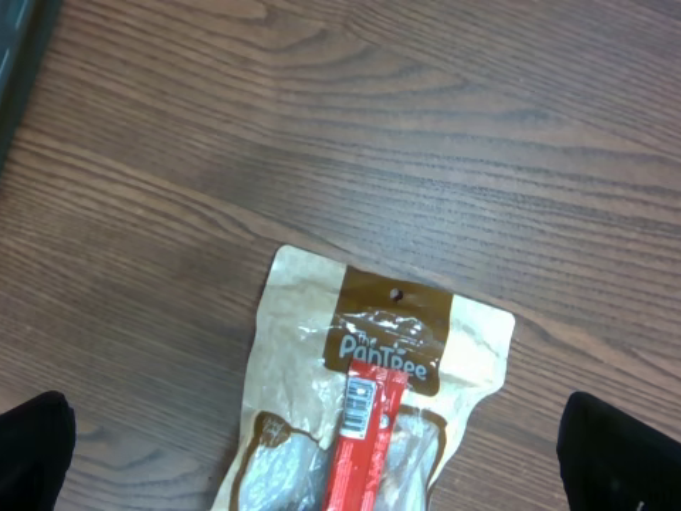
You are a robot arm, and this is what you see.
In camera coordinates, the point at (481, 291) has a depth of 30 cm.
From the look of it, the point at (578, 172) is 30 cm from the camera.
The distance from the point at (481, 291) to the point at (43, 159) is 29 cm.
